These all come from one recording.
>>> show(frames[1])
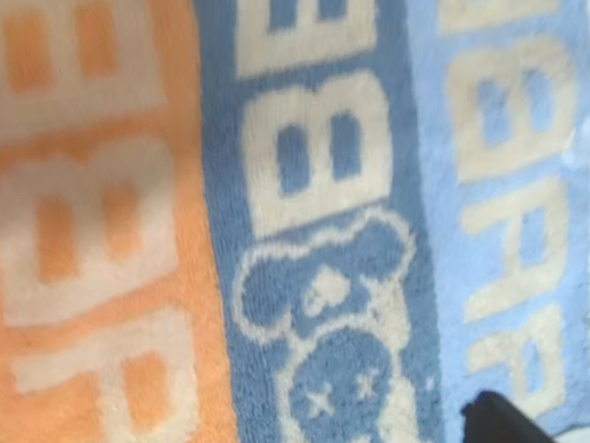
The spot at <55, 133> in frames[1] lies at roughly 12.5 cm from the camera.
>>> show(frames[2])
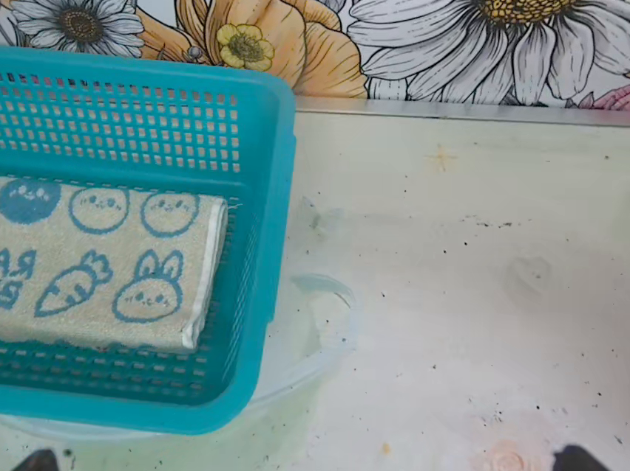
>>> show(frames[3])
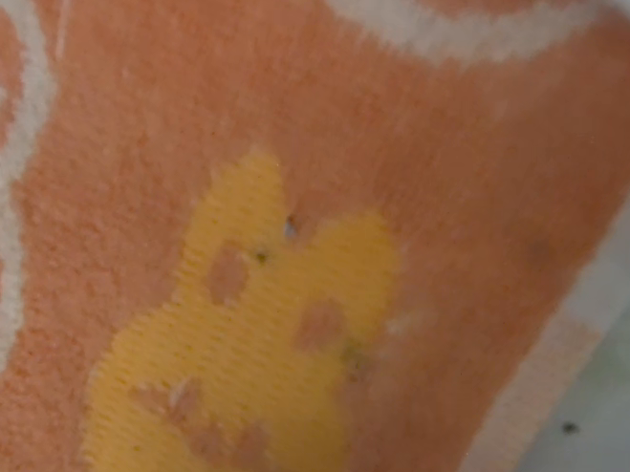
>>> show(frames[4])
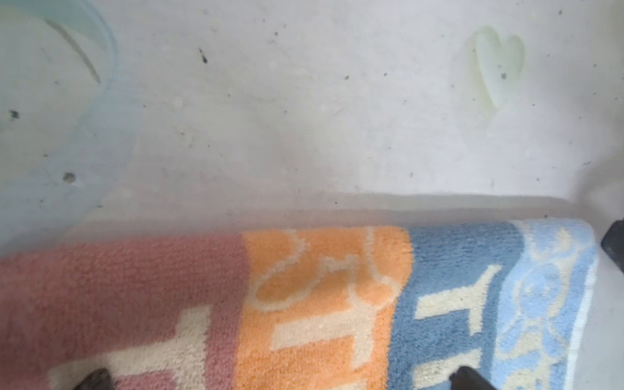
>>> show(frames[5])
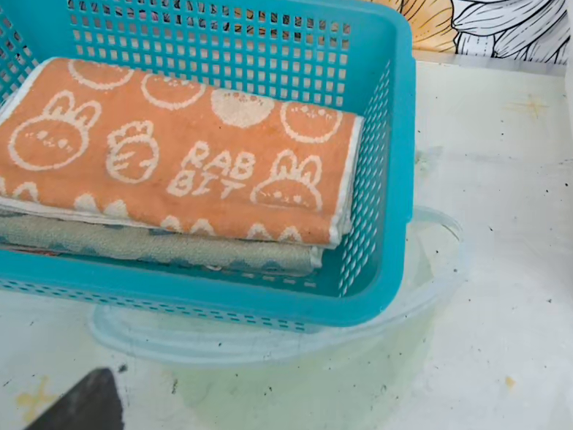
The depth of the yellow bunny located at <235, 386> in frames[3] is 9.0 cm.
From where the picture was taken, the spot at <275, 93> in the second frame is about 39.1 cm away.
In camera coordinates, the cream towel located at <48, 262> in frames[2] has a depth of 38.2 cm.
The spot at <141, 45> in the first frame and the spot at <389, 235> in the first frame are 8.9 cm apart.
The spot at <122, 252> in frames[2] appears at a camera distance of 39.0 cm.
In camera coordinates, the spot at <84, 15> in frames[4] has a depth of 8.9 cm.
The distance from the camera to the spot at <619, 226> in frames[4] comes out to 18.2 cm.
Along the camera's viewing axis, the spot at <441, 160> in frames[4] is 15.5 cm out.
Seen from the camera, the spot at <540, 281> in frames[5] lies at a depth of 37.0 cm.
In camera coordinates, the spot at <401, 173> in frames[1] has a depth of 17.8 cm.
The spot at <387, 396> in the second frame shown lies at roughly 38.4 cm from the camera.
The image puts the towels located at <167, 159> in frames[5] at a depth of 38.0 cm.
